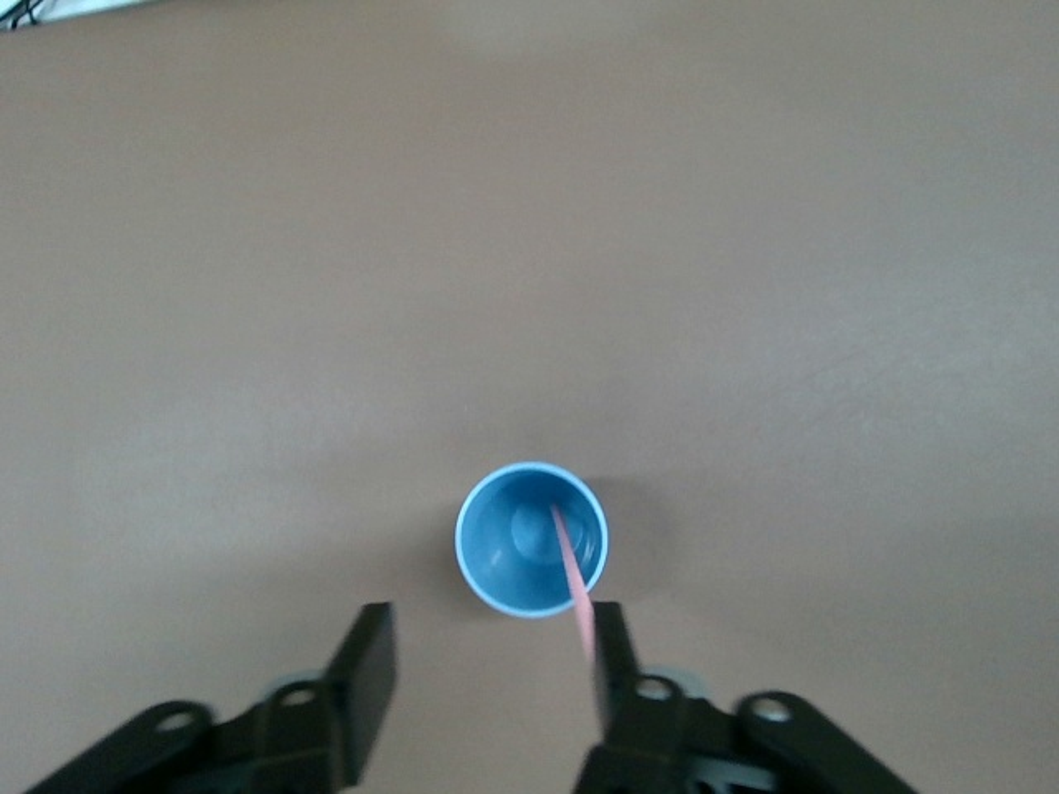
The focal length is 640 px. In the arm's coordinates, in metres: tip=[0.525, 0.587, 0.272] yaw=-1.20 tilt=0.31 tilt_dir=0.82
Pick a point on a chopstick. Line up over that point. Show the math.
Chopstick: at (573, 579)
Spot straight below the gripper: (563, 558)
Error right in the picture ≈ 0.007 m
Error up in the picture ≈ -0.010 m
Picture right, in the arm's axes = (cos(yaw), sin(yaw)) = (cos(-1.20), sin(-1.20)) = (0.362, -0.932)
Picture up, in the arm's axes = (-sin(yaw), cos(yaw)) = (0.932, 0.362)
Move = error right × picture right + error up × picture up = 0.007 × (0.362, -0.932) + (-0.010) × (0.932, 0.362) = (-0.007, -0.010) m
Goal = tip + move = (0.525, 0.587) + (-0.007, -0.010) = (0.518, 0.577) m
Distance to move = √((-0.007)² + (-0.010)²) = 0.012 m
Lined up before moving (within 0.02 m)? 0.012 < 0.02, so yes
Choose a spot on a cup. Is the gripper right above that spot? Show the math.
Cup: at (515, 540)
Spot straight below the gripper: (563, 558)
Error right in the picture ≈ -0.036 m
Error up in the picture ≈ 0.007 m
Picture right, in the arm's axes = (cos(yaw), sin(yaw)) = (cos(-1.20), sin(-1.20)) = (0.362, -0.932)
Picture up, in the arm's axes = (-sin(yaw), cos(yaw)) = (0.932, 0.362)
Move = error right × picture right + error up × picture up = -0.036 × (0.362, -0.932) + 0.007 × (0.932, 0.362) = (-0.007, 0.036) m
Goal = tip + move = (0.525, 0.587) + (-0.007, 0.036) = (0.518, 0.623) m
Distance to move = √((-0.007)² + 0.036²) = 0.037 m
Lined up (within 0.02 m)? 0.037 ≥ 0.02, so no
